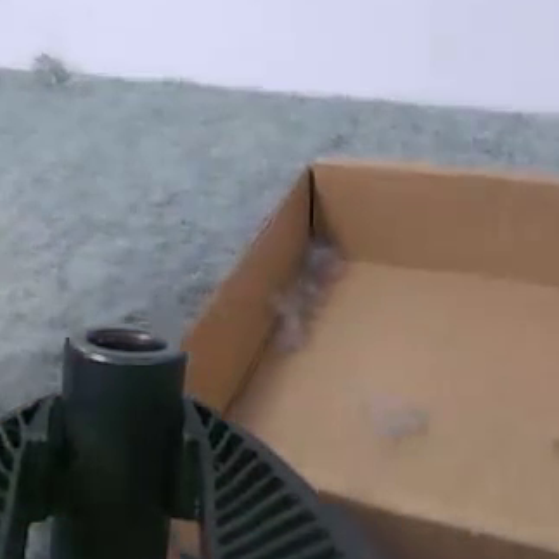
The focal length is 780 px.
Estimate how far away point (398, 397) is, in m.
0.248
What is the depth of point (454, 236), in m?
0.294
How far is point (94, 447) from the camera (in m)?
0.113
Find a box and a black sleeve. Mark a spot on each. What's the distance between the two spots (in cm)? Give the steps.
Box: at (499, 341), depth ≈ 26.5 cm
Black sleeve: at (115, 485), depth ≈ 11.4 cm
Offset across the image ≈ 12.0 cm
Depth offset = 26.5 - 11.4 = 15.1 cm
Distance = sqrt(offset across the image^2 + depth offset^2) = sqrt(12.0^2 + 15.1^2) = 19.3 cm
